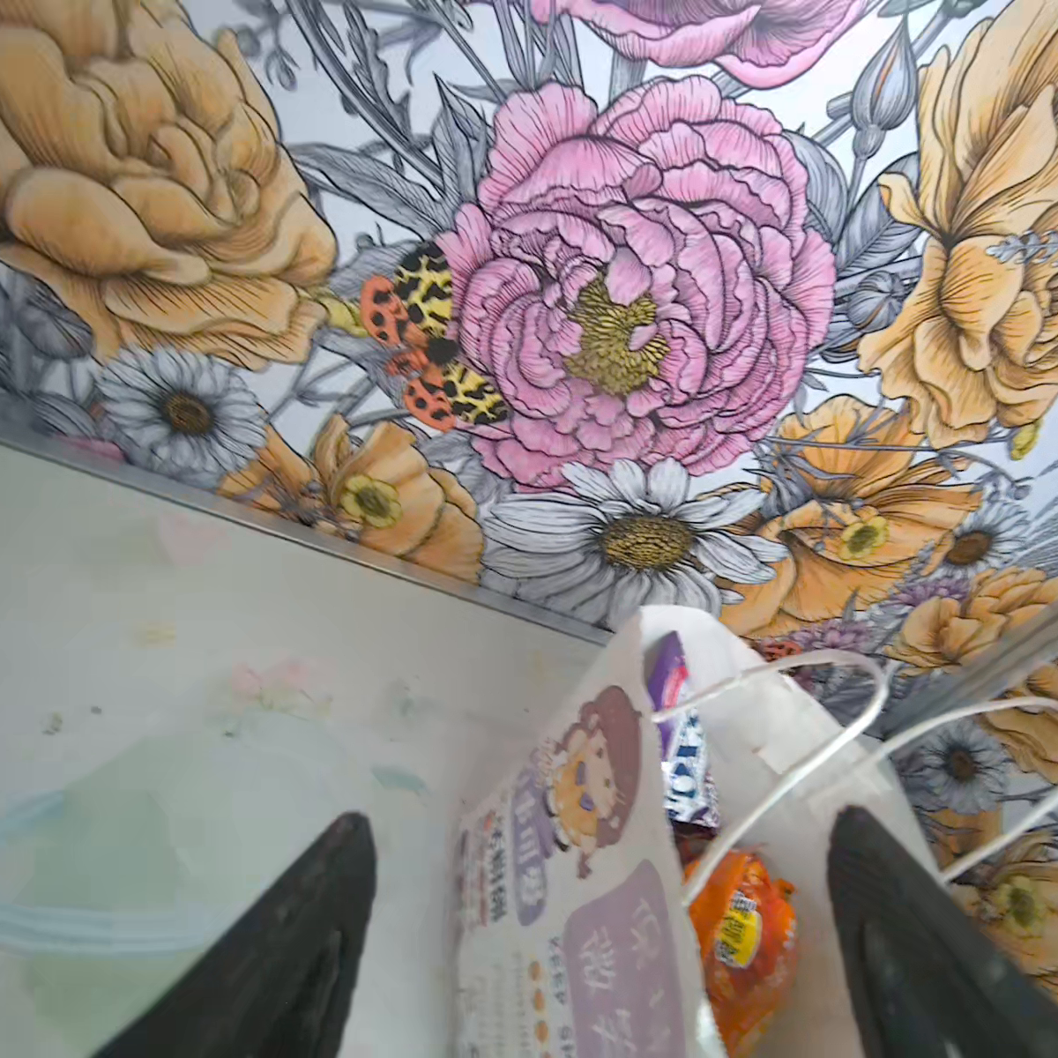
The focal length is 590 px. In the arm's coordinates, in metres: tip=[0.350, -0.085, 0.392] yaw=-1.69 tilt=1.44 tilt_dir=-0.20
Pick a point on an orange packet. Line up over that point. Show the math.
Orange packet: pixel (742, 924)
Where the gripper would land: below the image
Gap right in the image ~ 0.182 m
Gap up in the image ~ 0.080 m
Image right, in the arm's axes = (cos(yaw), sin(yaw)) = (cos(-1.69), sin(-1.69)) = (-0.119, -0.993)
Image up, in the arm's axes = (-sin(yaw), cos(yaw)) = (0.993, -0.119)
Move = gap right * image right + gap up * image up = 0.182 * (-0.119, -0.993) + 0.080 * (0.993, -0.119) = (0.058, -0.190) m
New position = tip + move = (0.350, -0.085) + (0.058, -0.190) = (0.408, -0.275) m
Distance to move = sqrt(0.058**2 + (-0.190)**2) = 0.199 m
Lined up before the move (within 0.02 m)? 0.199 >= 0.02, so no
